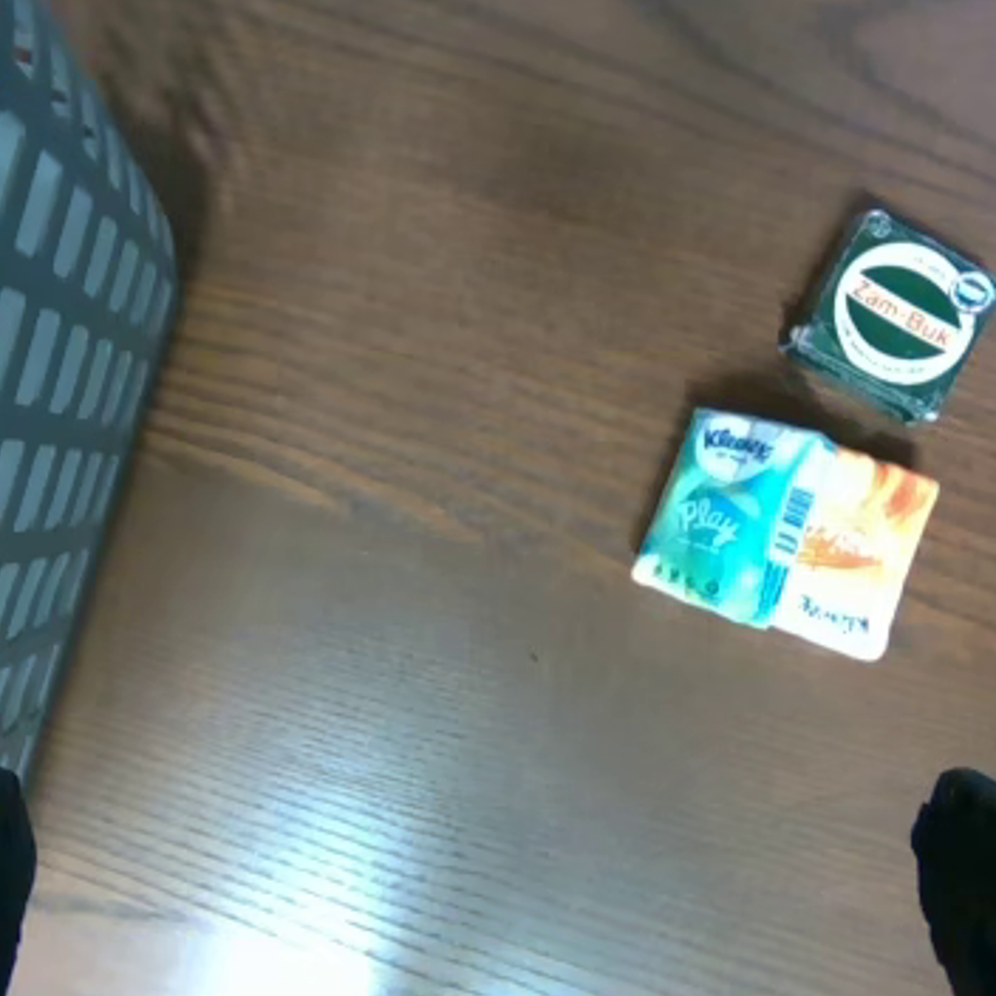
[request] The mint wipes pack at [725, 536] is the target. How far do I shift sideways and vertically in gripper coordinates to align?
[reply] It's 9.6 centimeters to the right and 9.0 centimeters down.
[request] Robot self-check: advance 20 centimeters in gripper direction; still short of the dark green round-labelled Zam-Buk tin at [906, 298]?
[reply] Yes
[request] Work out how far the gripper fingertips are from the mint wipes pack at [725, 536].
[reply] My estimate: 26.4 centimeters.
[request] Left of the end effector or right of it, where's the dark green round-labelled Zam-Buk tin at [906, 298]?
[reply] From what I can see, right.
